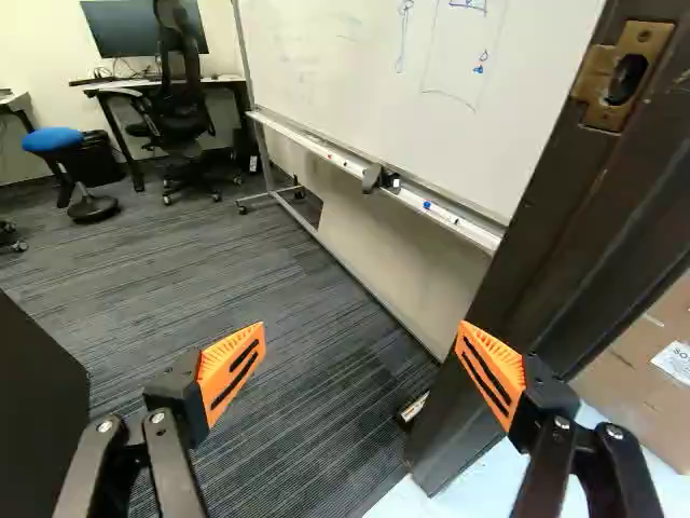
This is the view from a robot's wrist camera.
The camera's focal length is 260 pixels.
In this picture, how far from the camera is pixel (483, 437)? Approximately 0.46 m.
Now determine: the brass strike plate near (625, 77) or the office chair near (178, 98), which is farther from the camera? The office chair.
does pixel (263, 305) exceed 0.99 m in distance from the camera Yep.
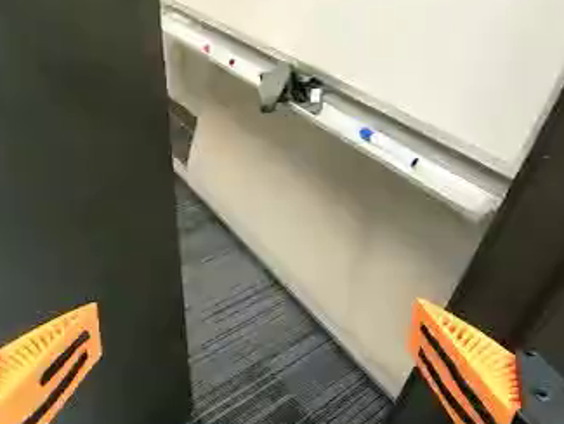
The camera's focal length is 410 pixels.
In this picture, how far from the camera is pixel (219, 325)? Approximately 1.17 m.
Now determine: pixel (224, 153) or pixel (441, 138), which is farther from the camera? Pixel (224, 153).
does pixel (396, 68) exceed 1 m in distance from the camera Nope.
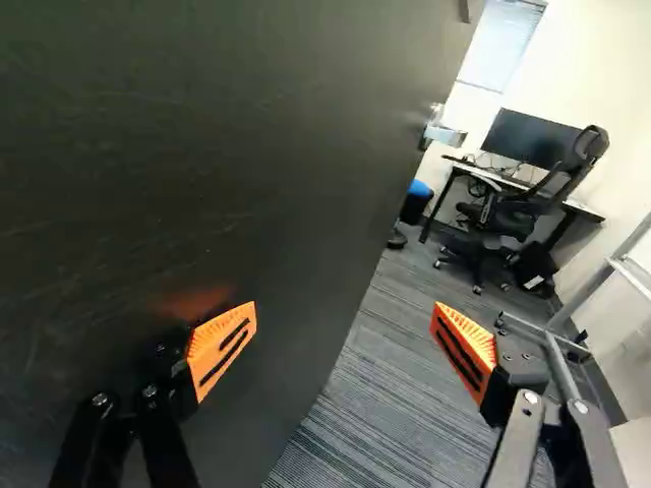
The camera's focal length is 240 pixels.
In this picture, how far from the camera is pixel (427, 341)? Approximately 1.37 m.
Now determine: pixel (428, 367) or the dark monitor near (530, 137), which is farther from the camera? The dark monitor near (530, 137).
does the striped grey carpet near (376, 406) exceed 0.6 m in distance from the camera Yep.
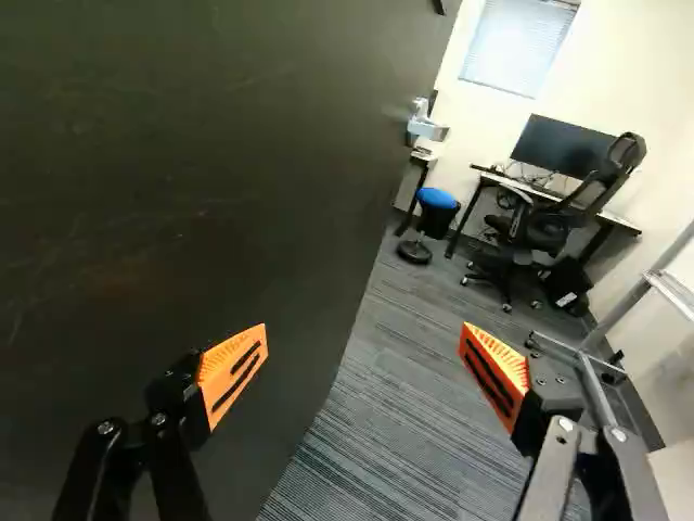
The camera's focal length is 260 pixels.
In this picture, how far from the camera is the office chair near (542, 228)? Approximately 1.74 m.
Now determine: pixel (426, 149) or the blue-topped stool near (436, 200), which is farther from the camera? Pixel (426, 149).
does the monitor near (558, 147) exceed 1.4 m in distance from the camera Yep.
